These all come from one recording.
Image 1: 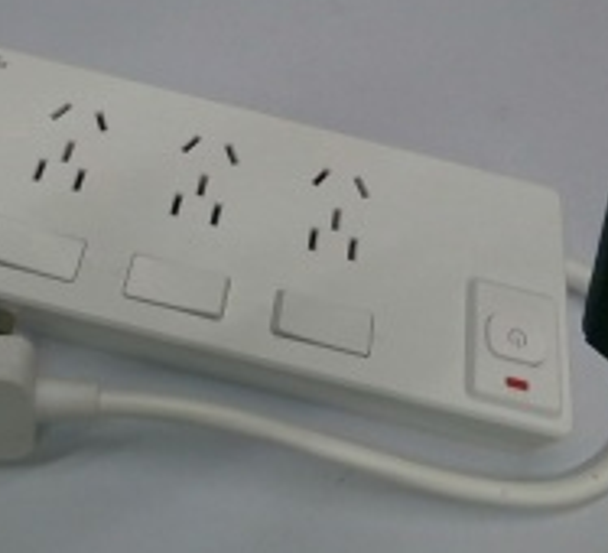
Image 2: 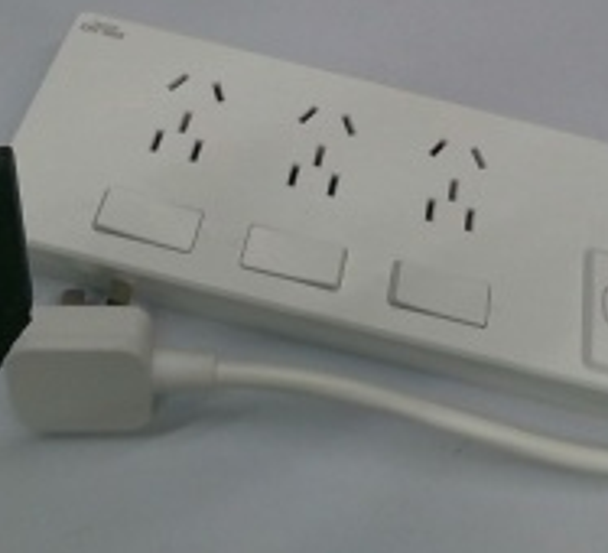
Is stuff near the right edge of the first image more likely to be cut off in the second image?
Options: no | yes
yes
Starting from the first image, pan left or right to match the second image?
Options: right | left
left
